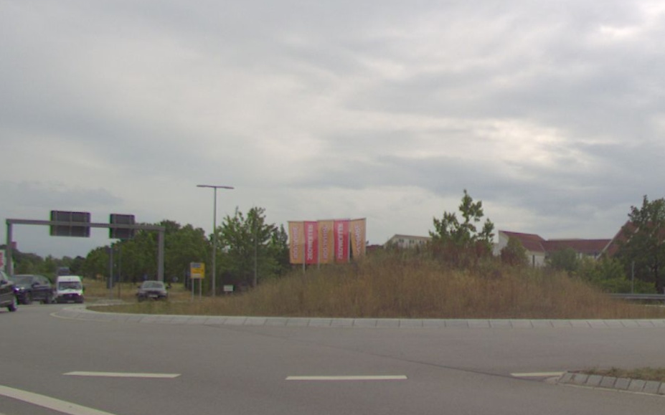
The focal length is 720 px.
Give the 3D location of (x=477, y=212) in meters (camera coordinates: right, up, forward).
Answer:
(12.51, -0.38, 60.81)

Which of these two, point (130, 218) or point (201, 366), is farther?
point (130, 218)

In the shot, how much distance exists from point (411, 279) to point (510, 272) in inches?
170

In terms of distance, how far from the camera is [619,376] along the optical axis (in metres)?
9.12

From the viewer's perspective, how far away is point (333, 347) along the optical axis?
1274 cm

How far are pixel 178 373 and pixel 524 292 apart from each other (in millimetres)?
15215

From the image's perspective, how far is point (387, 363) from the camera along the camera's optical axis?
10.8m

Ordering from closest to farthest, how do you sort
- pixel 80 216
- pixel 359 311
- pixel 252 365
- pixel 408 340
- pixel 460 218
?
pixel 252 365
pixel 408 340
pixel 359 311
pixel 460 218
pixel 80 216

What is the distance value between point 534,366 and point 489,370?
2.35 ft

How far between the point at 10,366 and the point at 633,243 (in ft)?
182

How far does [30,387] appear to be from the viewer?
929 centimetres

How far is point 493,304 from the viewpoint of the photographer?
840 inches

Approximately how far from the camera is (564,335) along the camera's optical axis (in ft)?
48.4

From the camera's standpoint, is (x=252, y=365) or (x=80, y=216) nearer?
(x=252, y=365)

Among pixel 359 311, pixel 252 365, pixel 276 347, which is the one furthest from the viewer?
pixel 359 311

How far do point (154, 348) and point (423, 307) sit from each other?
9278 millimetres

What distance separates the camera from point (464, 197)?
199 ft

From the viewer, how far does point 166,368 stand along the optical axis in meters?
10.7

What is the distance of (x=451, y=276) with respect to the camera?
77.7ft

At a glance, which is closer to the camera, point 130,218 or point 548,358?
point 548,358

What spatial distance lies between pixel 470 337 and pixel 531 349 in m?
2.19

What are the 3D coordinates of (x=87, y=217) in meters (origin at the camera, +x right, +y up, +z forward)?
(-20.61, -1.00, 66.62)

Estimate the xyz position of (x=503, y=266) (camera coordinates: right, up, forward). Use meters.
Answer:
(6.38, -2.13, 26.09)
